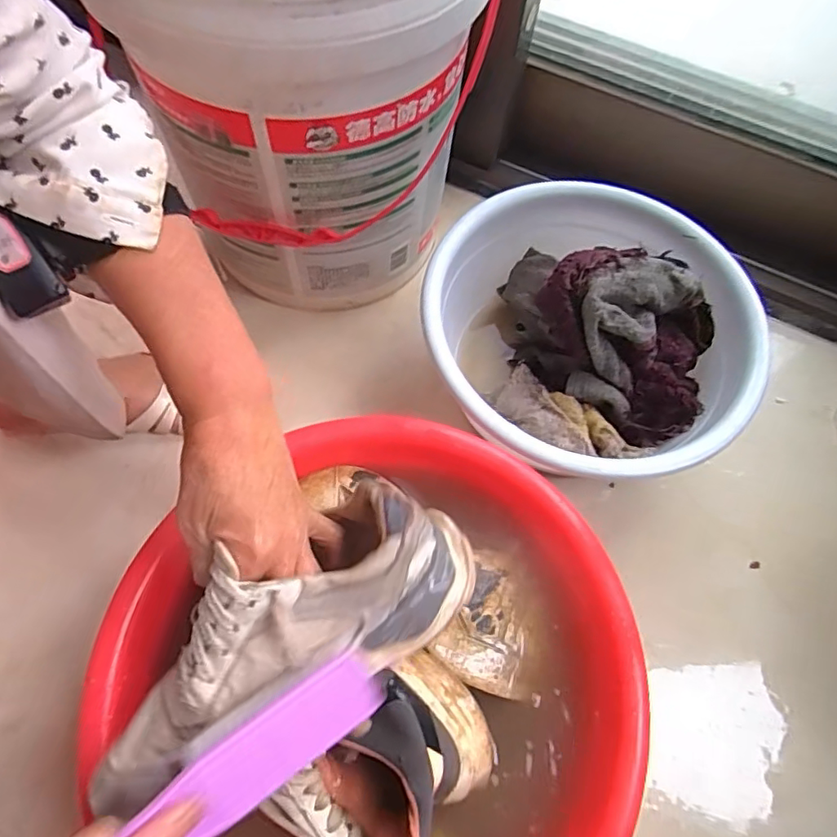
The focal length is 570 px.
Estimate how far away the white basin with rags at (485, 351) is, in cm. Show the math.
Edge pixels: (424, 332), (769, 332)
Actual size across the view ≈ 35.3 cm
Size in pixels = 769 - 424 = 345 px
Distance from the camera = focal length · actual size / size in pixels = 570 · 35.3 / 345 = 58.3 cm
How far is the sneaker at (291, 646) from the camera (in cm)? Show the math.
Edge pixels: (89, 790), (475, 566)
Actual size across the view ≈ 25.8 cm
Size in pixels = √((475 - 89)² + (790 - 566)²) = 446 px
Distance from the camera = focal length · actual size / size in pixels = 570 · 25.8 / 446 = 33.0 cm
